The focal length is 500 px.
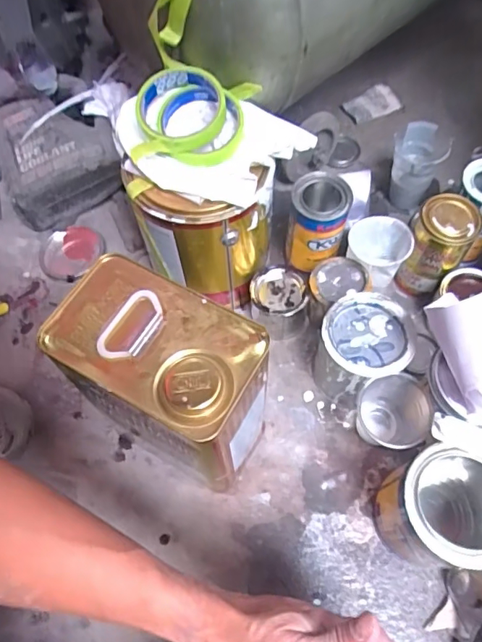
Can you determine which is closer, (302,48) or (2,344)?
(302,48)

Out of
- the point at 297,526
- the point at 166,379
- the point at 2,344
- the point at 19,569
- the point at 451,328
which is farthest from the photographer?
the point at 2,344

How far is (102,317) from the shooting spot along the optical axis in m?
0.41

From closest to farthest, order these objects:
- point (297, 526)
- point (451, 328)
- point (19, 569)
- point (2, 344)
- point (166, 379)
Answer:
1. point (19, 569)
2. point (166, 379)
3. point (451, 328)
4. point (297, 526)
5. point (2, 344)

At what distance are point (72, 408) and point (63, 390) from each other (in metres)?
0.03

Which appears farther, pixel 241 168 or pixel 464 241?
pixel 464 241

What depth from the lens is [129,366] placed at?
1.265 feet

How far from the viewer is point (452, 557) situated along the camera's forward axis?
427 millimetres

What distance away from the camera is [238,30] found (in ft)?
1.61

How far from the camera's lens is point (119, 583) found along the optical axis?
1.035 ft

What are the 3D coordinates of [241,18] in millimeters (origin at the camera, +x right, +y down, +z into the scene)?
(0, -290, 476)

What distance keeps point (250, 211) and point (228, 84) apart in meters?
0.15

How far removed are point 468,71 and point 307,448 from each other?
2.500 ft

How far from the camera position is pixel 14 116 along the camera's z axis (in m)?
0.80

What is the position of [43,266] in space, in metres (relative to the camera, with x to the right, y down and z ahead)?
(-0.298, -0.083, 0.752)

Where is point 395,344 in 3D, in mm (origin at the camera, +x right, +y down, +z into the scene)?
(169, 26, 544)

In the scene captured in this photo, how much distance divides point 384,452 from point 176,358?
0.33m

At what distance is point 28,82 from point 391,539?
0.82m

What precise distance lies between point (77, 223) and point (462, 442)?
644 millimetres

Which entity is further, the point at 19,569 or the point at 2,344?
the point at 2,344

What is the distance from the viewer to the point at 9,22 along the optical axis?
88.6 cm

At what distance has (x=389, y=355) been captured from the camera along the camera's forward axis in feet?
1.75

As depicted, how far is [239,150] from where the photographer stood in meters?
0.52
